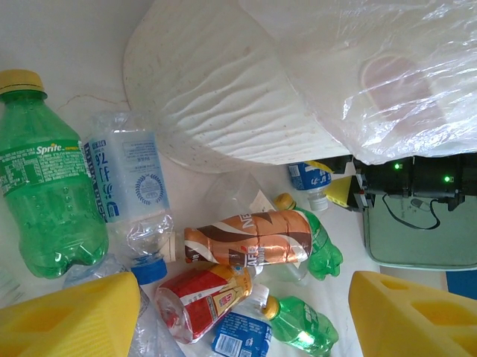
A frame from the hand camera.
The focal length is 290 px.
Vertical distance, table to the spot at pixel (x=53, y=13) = 0.0in
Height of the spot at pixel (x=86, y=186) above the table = 2.0in
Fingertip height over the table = 9.1in
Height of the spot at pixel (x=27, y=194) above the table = 2.0in
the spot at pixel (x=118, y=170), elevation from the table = 2.1in
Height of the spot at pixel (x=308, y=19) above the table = 9.1in
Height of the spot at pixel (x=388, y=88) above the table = 10.0in
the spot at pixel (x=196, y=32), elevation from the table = 5.7in
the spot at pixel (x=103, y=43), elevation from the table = 0.0in
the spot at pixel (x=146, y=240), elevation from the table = 1.8in
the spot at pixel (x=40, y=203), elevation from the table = 2.1in
